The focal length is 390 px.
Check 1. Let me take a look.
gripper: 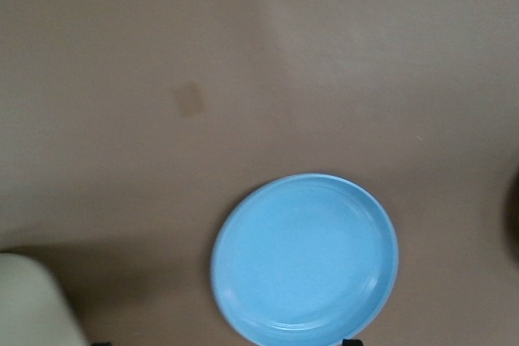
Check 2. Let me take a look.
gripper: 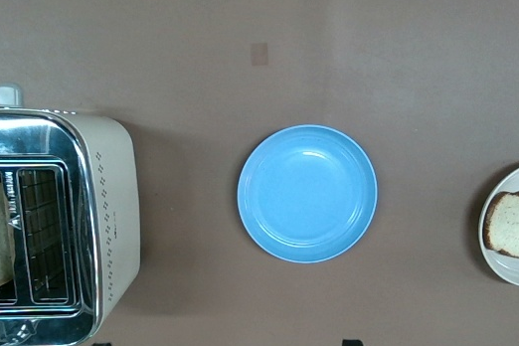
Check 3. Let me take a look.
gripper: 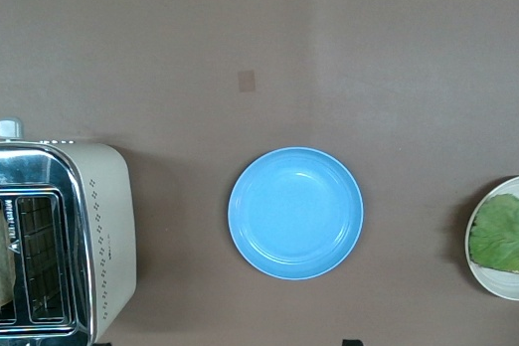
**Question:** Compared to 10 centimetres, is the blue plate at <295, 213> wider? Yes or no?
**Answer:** Yes

